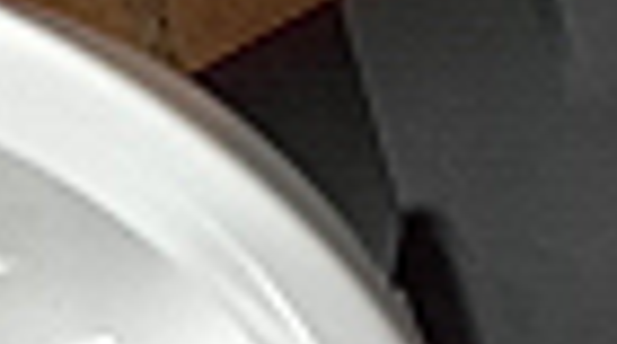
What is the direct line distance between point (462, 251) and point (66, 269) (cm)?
Approx. 39.3 centimetres
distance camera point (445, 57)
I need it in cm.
Approx. 53.1 centimetres
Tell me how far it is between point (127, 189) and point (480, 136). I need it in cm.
Approx. 42.5 centimetres
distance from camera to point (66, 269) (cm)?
Approx. 14.7 centimetres
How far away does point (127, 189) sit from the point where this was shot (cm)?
Approx. 11.2 centimetres
